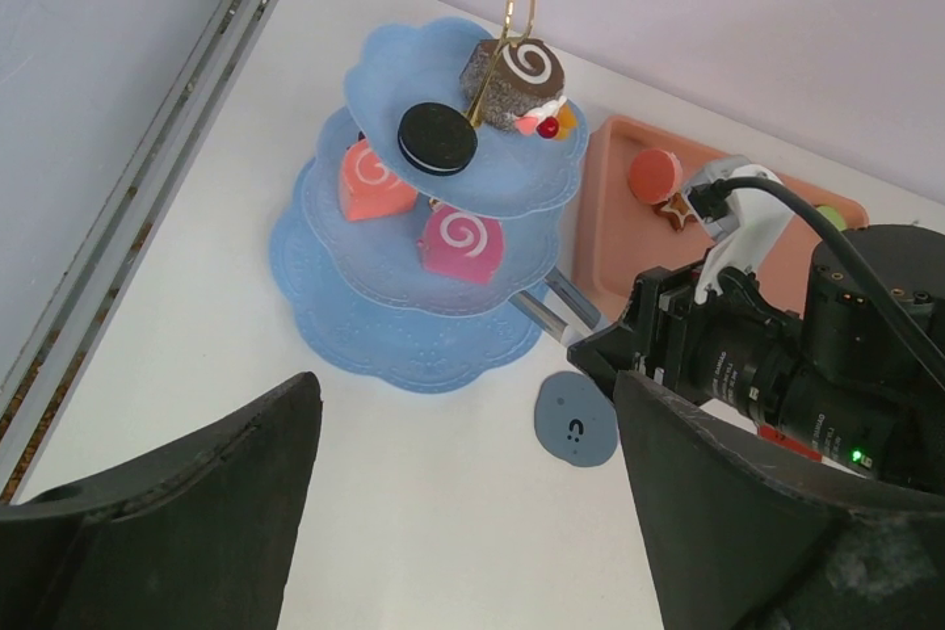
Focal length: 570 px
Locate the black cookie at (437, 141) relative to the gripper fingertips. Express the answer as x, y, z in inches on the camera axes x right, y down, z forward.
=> (-0.8, -4.7, 6.8)
